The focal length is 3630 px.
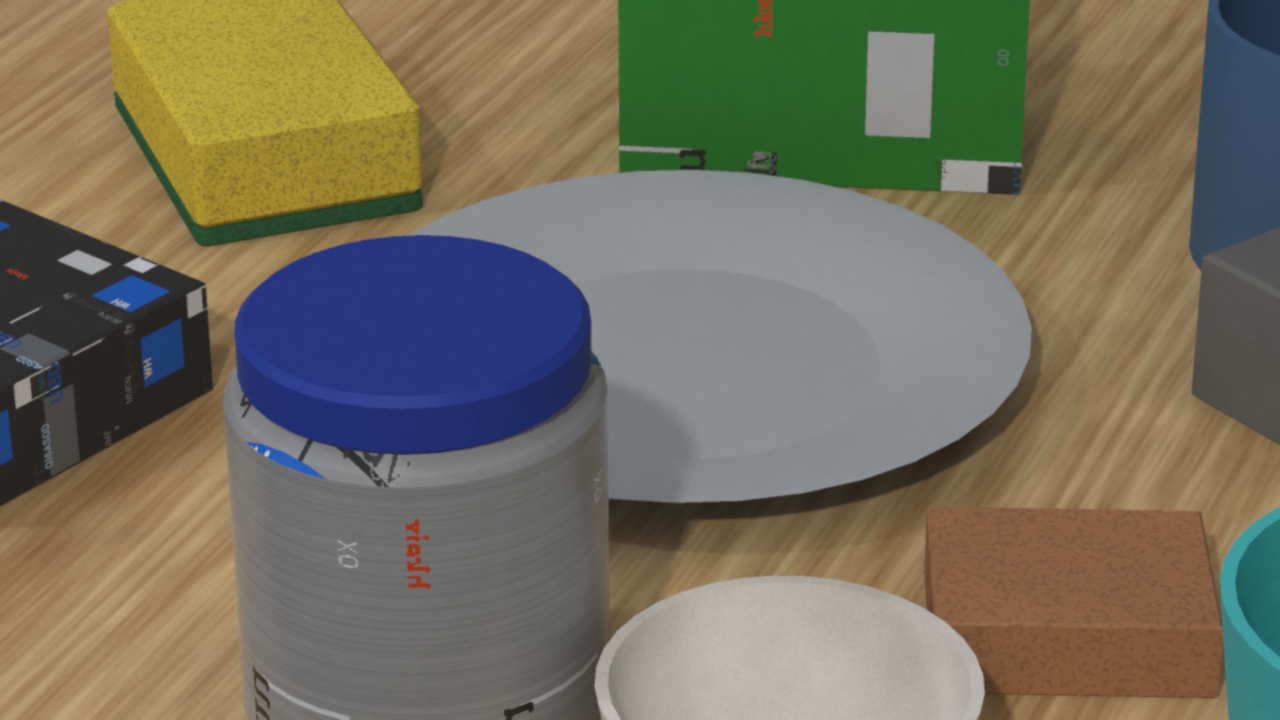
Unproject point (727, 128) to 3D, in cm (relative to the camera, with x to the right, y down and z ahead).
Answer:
(2.7, -7.2, 112.4)

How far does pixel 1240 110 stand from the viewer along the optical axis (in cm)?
104.1

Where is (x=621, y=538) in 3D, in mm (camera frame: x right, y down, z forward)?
(-5, 47, 950)

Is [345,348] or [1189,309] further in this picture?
[1189,309]

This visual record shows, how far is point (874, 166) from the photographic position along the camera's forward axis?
3.690ft

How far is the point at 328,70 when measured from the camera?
3.676 ft

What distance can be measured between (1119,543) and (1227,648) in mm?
182

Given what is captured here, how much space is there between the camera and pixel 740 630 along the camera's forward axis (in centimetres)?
86.6

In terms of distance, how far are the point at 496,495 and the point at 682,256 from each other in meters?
0.28

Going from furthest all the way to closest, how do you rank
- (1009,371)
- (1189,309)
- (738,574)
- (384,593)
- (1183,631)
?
(1189,309) > (1009,371) > (738,574) > (1183,631) > (384,593)

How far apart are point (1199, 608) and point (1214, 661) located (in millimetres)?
13

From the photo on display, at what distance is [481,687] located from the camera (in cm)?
82.9

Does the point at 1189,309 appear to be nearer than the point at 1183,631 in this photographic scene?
No

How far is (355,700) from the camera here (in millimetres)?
830

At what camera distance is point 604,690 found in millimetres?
824

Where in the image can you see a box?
[1078, 599]

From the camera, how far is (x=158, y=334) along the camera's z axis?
993 mm

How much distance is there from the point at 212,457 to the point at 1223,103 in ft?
1.01

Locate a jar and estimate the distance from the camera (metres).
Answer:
(418, 486), 0.800 metres
